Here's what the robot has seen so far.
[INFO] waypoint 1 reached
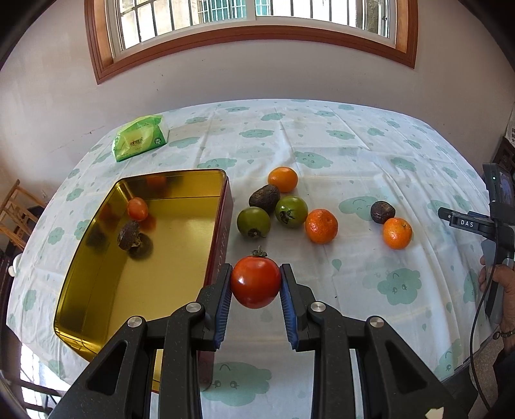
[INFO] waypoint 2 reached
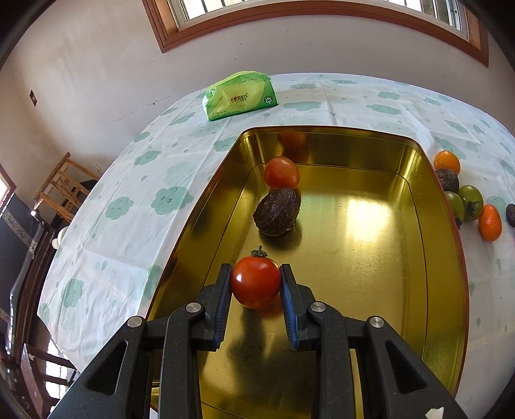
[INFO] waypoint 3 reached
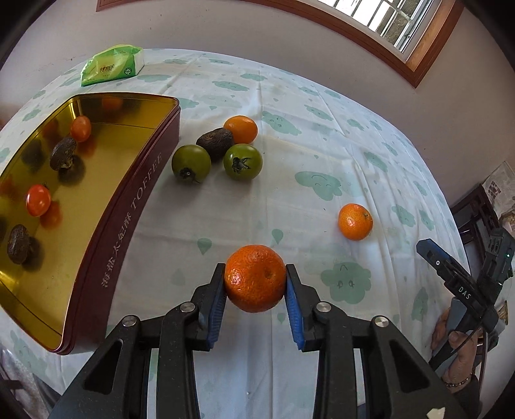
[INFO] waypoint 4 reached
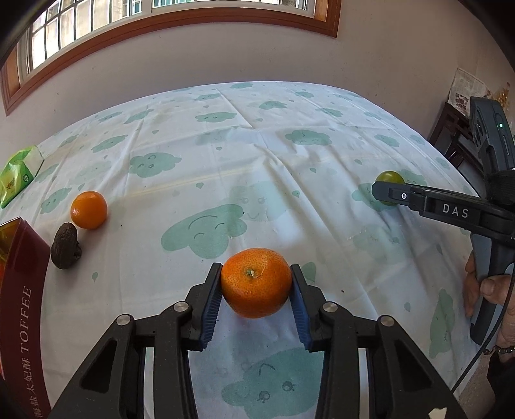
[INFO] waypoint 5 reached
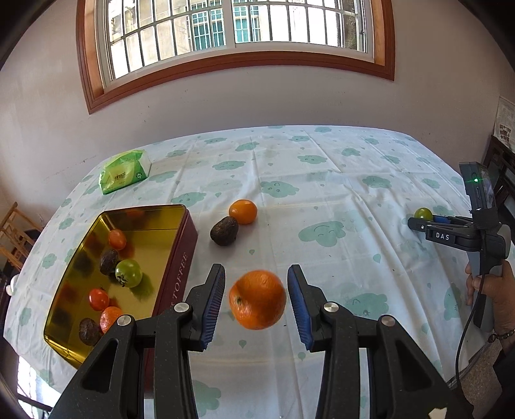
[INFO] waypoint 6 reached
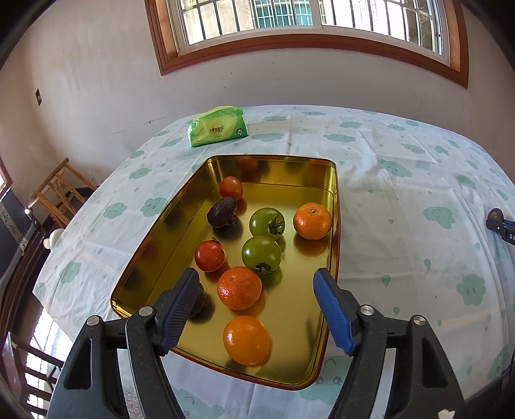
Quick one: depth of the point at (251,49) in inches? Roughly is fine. Roughly 24 inches
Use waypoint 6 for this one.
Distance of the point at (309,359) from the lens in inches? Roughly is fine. Roughly 5 inches
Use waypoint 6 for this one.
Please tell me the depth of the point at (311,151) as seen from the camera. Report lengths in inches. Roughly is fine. Roughly 13 inches
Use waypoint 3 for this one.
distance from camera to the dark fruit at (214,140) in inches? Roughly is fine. Roughly 7 inches
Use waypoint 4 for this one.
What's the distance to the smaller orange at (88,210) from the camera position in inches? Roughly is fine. Roughly 5 inches
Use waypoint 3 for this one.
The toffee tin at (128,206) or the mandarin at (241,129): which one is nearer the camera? The toffee tin
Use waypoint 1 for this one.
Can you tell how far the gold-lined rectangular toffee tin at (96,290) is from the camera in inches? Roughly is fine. Roughly 7 inches
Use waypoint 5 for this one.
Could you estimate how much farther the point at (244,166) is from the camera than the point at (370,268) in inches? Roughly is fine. Roughly 8 inches
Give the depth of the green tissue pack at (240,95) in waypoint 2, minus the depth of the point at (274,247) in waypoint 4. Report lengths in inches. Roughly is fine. 6 inches
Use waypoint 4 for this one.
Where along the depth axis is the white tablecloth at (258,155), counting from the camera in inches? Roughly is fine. Roughly 9 inches
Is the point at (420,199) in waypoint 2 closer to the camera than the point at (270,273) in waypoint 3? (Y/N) N
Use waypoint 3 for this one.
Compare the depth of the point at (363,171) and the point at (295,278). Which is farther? The point at (363,171)
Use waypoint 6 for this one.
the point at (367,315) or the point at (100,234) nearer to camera The point at (367,315)
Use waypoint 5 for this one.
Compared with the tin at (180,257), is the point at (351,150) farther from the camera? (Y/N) Y
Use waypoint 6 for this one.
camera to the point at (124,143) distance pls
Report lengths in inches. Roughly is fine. Roughly 43 inches
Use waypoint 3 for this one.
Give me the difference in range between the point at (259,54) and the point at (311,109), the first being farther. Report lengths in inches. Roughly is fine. Roughly 9 inches
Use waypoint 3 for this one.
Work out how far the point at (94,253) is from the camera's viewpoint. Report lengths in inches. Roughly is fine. Roughly 3 inches
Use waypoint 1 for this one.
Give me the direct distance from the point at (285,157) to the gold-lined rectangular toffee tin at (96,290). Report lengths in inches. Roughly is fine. Roughly 14 inches
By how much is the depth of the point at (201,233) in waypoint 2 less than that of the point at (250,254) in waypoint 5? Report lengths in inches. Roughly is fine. 4 inches
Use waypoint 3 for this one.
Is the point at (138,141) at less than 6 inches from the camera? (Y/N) N
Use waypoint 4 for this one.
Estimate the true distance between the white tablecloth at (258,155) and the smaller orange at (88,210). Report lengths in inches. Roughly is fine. Roughly 7 inches
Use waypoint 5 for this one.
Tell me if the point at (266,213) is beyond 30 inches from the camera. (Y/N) N
